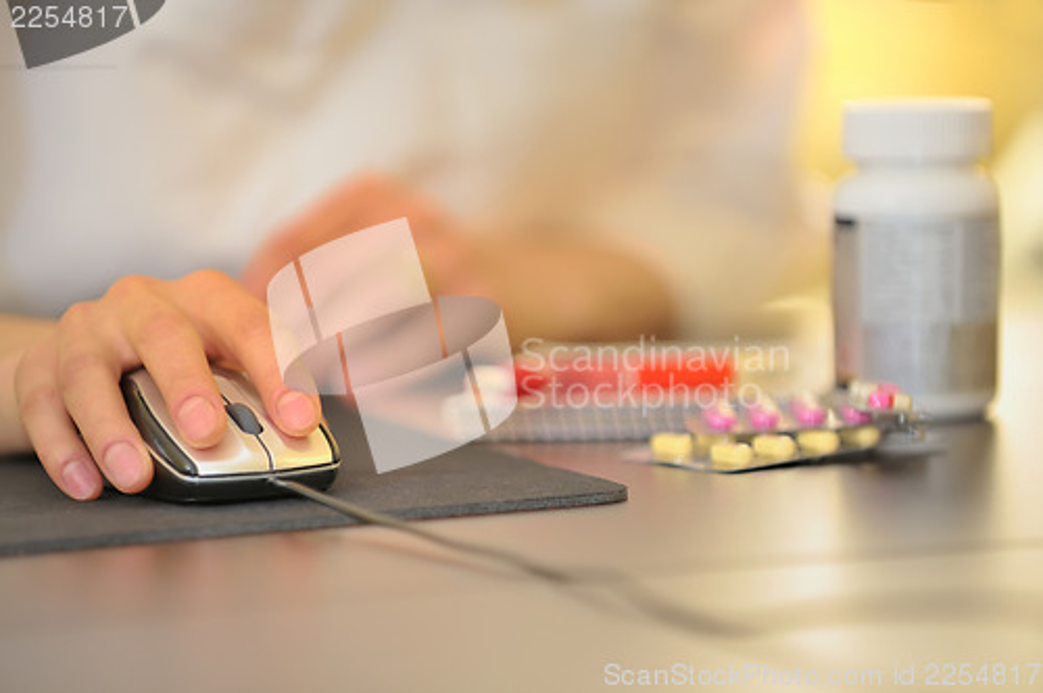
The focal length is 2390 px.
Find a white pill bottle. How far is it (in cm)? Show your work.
Location: (916, 253)
Edges: (912, 103), (933, 416)
Apparent size = √((933 - 912)² + (416 - 103)²) = 314 px
Physical size ≈ 11.3 cm
Depth = focal length × physical size / apparent size = 2390 × 11.3 / 314 = 86.0 cm
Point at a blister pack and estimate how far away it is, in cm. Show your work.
Location: (785, 431)
Edges: (624, 453), (925, 416)
Apparent size = √((925 - 624)² + (453 - 416)²) = 303 px
Physical size ≈ 10.2 cm
Depth = focal length × physical size / apparent size = 2390 × 10.2 / 303 = 80.5 cm
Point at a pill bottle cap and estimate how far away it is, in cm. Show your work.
Location: (918, 130)
Edges: (845, 130), (991, 128)
Apparent size = √((991 - 845)² + (130 - 128)²) = 146 px
Physical size ≈ 5.3 cm
Depth = focal length × physical size / apparent size = 2390 × 5.3 / 146 = 86.8 cm
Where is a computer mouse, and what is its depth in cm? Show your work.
Location: (234, 449)
Edges: (132, 420), (336, 470)
Apparent size = √((336 - 132)² + (470 - 420)²) = 210 px
Physical size ≈ 6.4 cm
Depth = focal length × physical size / apparent size = 2390 × 6.4 / 210 = 72.8 cm
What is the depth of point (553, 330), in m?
1.046
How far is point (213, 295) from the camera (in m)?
0.806
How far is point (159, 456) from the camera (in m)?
0.723
